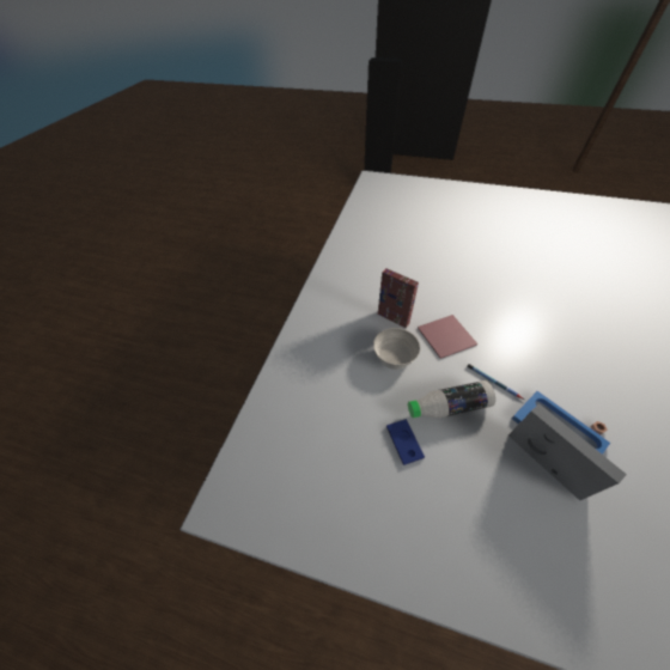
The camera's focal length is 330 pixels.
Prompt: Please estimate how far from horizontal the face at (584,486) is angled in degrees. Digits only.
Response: 90

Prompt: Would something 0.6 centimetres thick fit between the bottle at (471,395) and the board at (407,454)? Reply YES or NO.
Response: YES

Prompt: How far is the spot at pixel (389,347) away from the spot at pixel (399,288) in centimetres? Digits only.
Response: 12.4

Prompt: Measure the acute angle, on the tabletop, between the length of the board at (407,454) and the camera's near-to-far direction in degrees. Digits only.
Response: 16

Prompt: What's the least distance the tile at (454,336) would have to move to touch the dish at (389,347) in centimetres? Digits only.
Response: 4.5

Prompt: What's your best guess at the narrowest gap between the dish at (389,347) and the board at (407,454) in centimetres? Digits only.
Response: 10.0

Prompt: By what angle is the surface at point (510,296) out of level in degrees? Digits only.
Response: 0

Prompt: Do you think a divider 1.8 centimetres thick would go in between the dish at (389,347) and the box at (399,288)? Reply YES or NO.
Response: YES

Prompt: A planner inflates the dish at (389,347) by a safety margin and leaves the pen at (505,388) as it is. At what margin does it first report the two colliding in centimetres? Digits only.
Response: 10.3

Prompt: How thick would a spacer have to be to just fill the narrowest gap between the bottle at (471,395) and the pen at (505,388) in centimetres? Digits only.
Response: 3.2

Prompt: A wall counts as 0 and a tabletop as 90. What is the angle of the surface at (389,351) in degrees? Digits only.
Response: 89

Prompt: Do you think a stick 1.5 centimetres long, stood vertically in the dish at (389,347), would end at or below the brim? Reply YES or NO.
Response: YES

